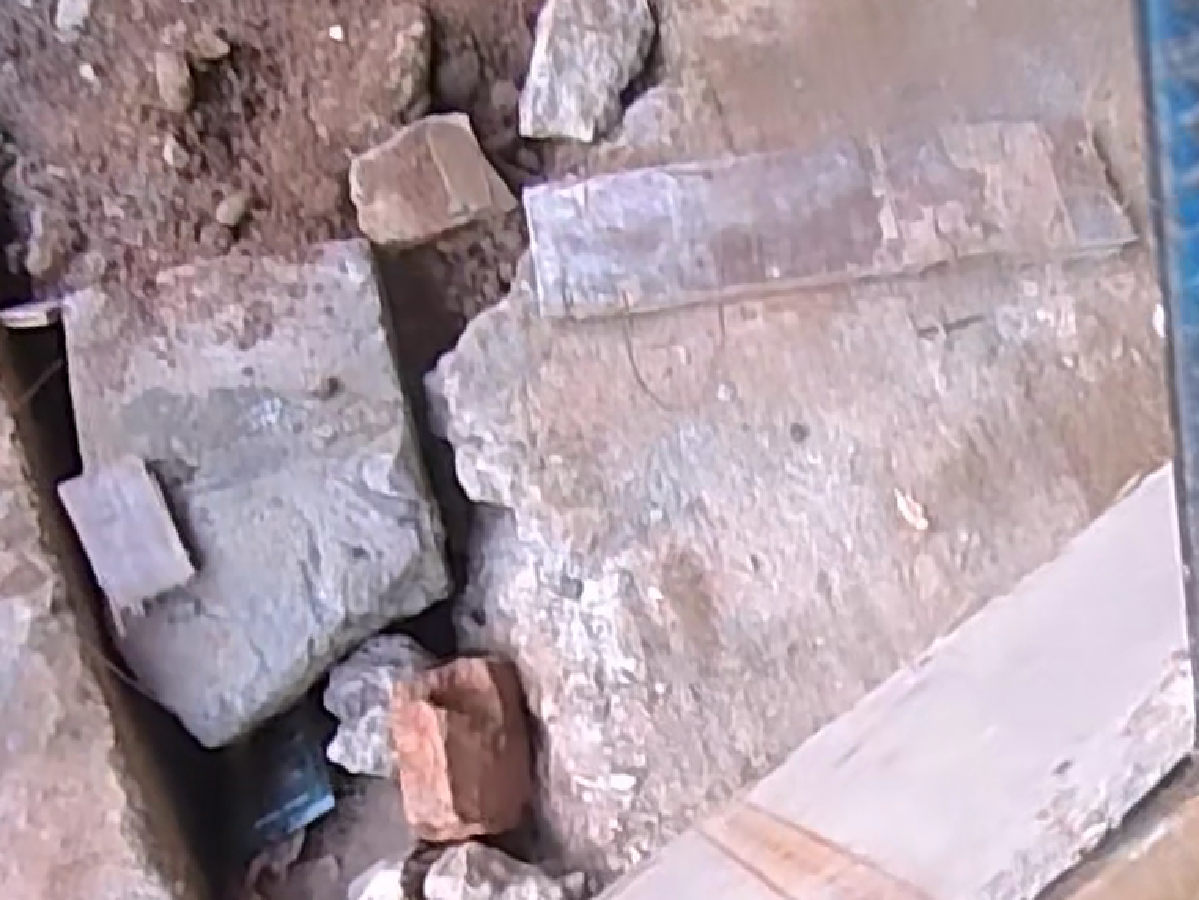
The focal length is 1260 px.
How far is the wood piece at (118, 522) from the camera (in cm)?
74.4
